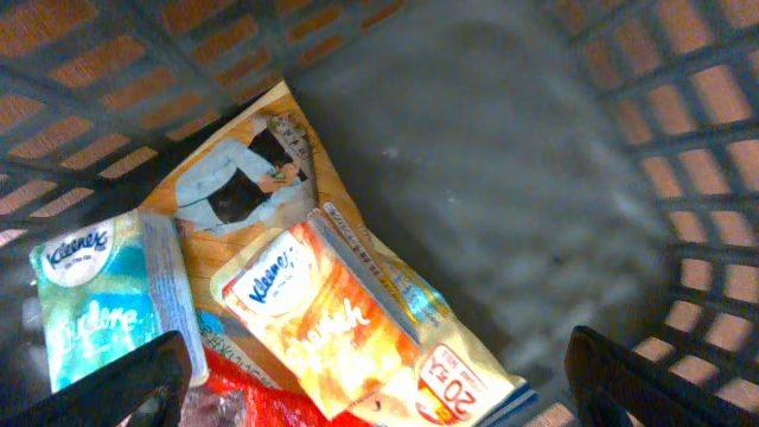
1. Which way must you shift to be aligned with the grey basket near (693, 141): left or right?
Right
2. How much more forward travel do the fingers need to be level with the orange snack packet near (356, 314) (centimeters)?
5.1cm
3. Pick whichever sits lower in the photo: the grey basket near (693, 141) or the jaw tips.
The jaw tips
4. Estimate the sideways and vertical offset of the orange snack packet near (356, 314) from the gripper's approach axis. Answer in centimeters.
Left: 0.9cm; down: 3.3cm
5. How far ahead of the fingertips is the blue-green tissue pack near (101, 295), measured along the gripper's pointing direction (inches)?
1.8in
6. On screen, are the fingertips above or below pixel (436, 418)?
Above
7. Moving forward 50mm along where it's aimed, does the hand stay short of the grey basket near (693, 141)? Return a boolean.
True
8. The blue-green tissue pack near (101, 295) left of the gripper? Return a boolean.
True
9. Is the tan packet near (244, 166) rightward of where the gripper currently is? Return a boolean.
False
